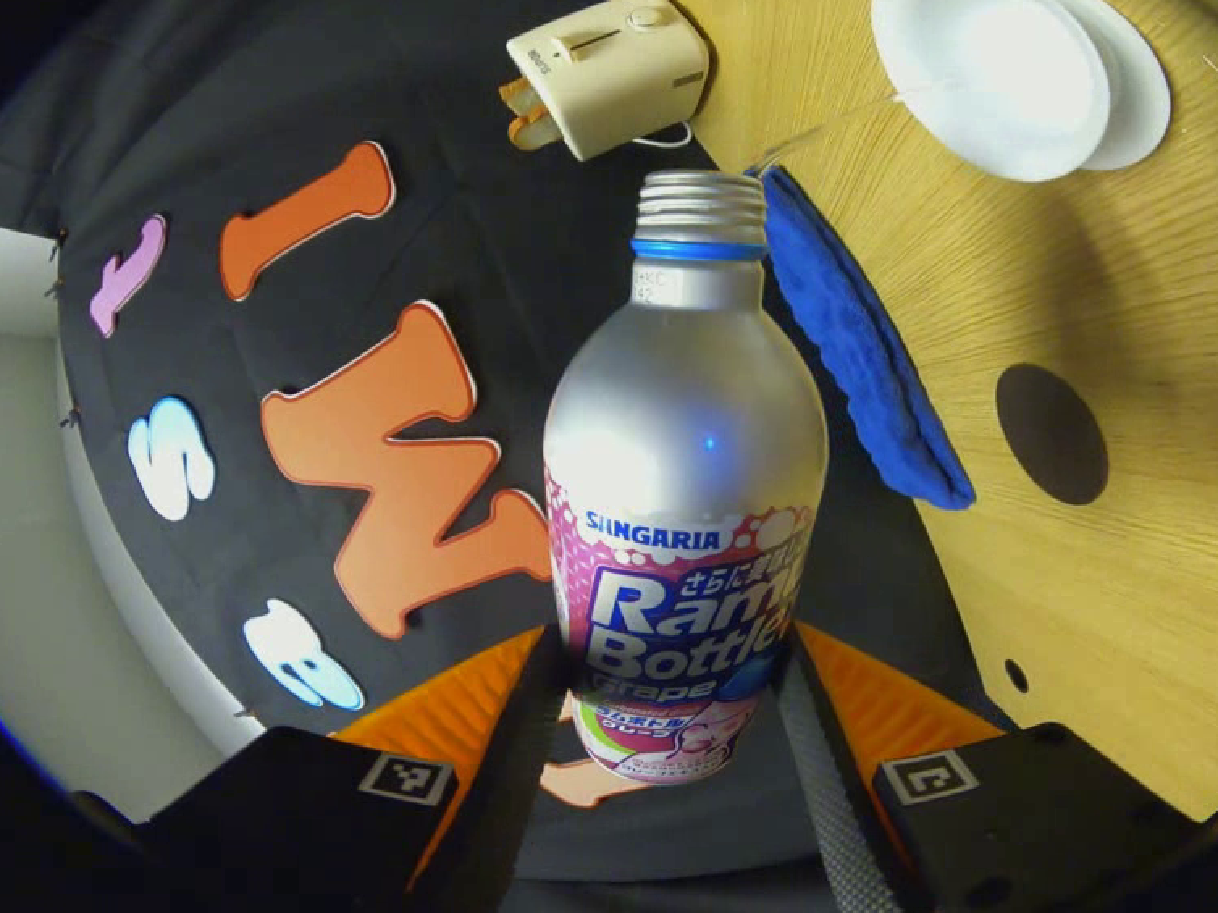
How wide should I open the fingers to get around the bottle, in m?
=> 0.053
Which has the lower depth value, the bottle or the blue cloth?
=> bottle
